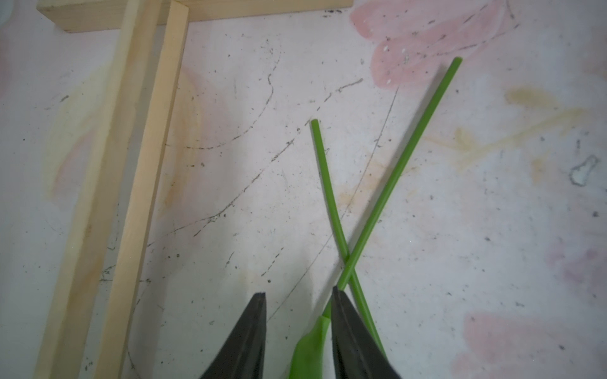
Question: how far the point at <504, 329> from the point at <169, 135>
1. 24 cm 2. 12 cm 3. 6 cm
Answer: 1

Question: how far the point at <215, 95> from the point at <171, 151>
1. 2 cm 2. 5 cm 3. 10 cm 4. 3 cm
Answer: 2

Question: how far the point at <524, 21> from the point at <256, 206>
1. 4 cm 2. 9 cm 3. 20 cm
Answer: 3

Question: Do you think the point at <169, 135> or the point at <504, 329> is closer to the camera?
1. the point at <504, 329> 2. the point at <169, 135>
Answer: 1

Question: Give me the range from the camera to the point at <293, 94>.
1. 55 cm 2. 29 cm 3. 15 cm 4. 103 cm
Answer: 3

